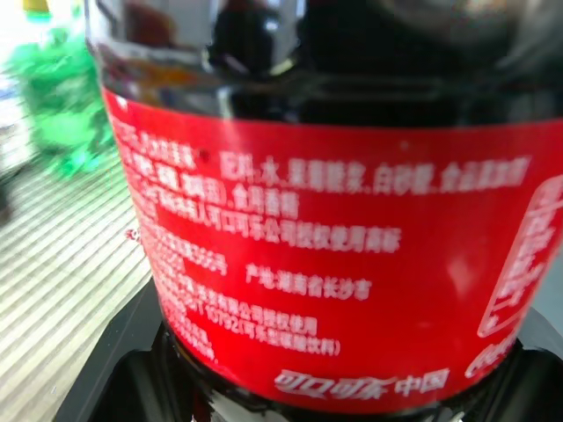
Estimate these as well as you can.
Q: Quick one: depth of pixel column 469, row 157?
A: Roughly 4 centimeters from the viewpoint.
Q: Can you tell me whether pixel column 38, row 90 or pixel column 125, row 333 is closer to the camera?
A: Should be pixel column 125, row 333.
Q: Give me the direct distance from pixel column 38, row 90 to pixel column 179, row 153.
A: My estimate is 34 centimeters.
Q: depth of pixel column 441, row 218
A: Roughly 4 centimeters.
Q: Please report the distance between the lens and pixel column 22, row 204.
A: Around 33 centimeters.
